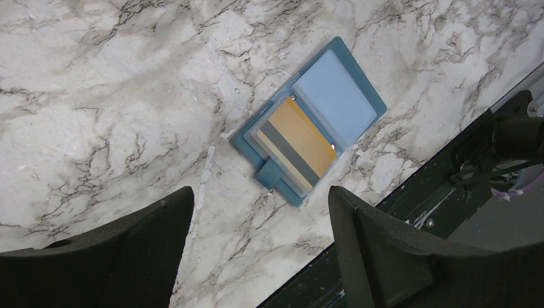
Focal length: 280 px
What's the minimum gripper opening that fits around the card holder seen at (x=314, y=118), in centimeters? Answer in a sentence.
The breadth of the card holder seen at (x=314, y=118) is about 10.0 centimeters.
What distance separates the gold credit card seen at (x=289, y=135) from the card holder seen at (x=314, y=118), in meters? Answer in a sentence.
The straight-line distance between the gold credit card seen at (x=289, y=135) and the card holder seen at (x=314, y=118) is 0.037 meters.
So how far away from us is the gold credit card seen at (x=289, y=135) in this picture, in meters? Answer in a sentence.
The gold credit card seen at (x=289, y=135) has a depth from the camera of 0.277 meters.
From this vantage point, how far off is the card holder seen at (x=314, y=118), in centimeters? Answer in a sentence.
The card holder seen at (x=314, y=118) sits 29.3 centimeters from the camera.
